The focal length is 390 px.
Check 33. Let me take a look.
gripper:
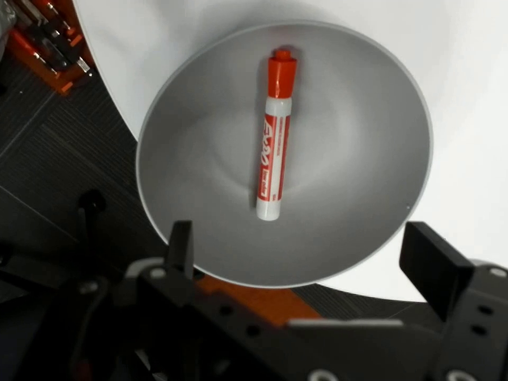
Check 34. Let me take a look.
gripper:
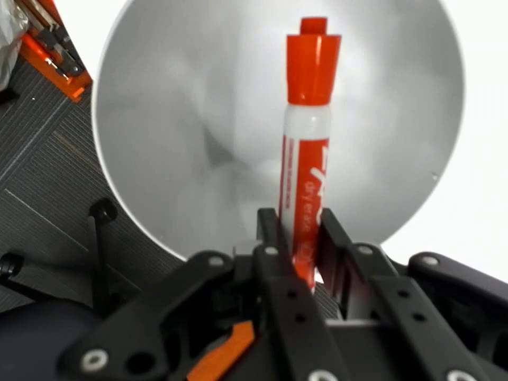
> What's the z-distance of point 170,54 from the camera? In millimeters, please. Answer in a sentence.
Point 170,54 sits 201 mm from the camera.
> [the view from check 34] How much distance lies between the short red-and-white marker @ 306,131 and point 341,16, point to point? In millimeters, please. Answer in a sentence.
The direct distance between the short red-and-white marker @ 306,131 and point 341,16 works out to 109 mm.
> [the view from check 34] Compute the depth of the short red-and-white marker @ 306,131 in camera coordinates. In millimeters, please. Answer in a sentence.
By my estimate, the short red-and-white marker @ 306,131 is 136 mm from the camera.
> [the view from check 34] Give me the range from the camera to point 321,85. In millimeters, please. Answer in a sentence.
In camera coordinates, point 321,85 has a depth of 130 mm.
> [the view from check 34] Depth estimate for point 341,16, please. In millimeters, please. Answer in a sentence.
Point 341,16 sits 212 mm from the camera.
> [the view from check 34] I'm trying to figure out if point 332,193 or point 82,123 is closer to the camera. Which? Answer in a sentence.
Depth-wise, of point 332,193 and point 82,123, the nearer is point 332,193.
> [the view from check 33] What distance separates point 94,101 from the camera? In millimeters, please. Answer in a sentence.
The camera is separated from point 94,101 by 977 mm.
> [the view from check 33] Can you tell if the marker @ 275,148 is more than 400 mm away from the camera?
no
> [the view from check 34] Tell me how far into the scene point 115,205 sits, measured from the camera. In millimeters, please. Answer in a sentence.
The z-distance from the camera to point 115,205 is 1084 mm.
